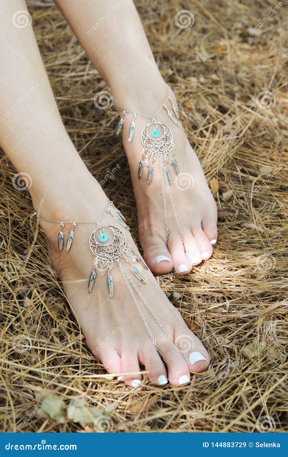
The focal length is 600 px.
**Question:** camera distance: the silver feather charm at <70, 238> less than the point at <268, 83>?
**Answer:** Yes

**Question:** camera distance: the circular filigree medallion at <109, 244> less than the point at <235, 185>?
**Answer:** Yes

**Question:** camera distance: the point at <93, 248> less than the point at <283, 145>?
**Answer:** Yes

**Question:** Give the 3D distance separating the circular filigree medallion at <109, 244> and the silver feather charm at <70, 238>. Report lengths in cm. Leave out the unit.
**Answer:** 3.1

